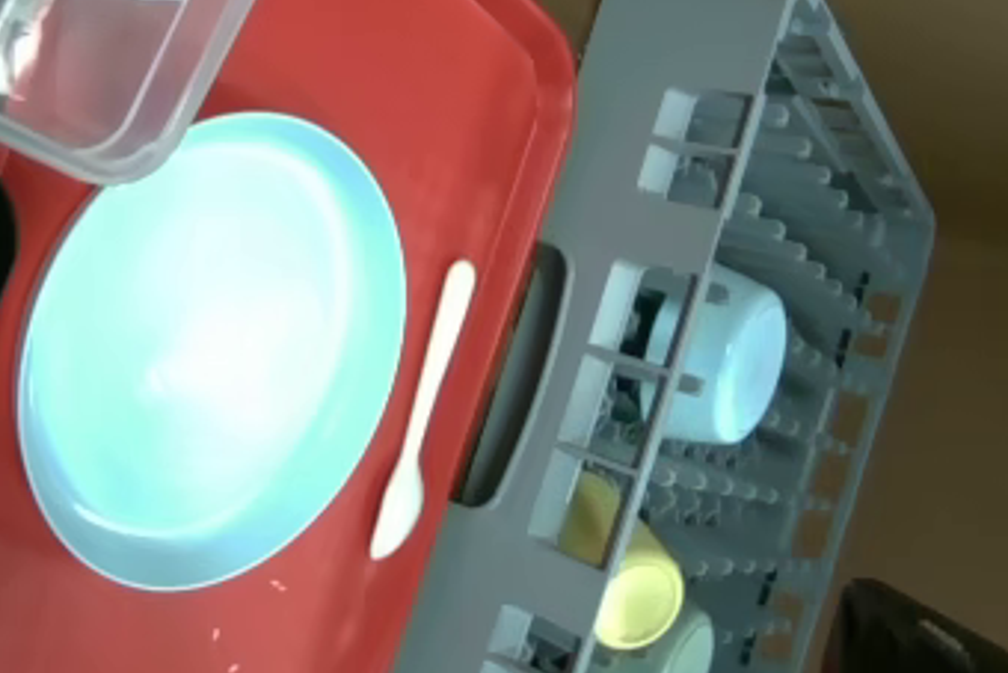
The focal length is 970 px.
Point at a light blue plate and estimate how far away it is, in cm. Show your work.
Pixel: (217, 318)
Edges: (101, 569), (321, 129)
Apparent size = √((321 − 101)² + (569 − 129)²) = 492 px
Actual size ≈ 18.6 cm
Distance from the camera = focal length × actual size ÷ apparent size = 970 × 18.6 ÷ 492 = 36.7 cm
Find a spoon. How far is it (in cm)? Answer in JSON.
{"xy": [401, 508], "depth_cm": 48.8}
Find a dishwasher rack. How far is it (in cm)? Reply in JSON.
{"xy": [736, 167], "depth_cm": 47.7}
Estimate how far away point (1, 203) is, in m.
0.26
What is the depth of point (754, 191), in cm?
69.1
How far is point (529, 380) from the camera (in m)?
0.51
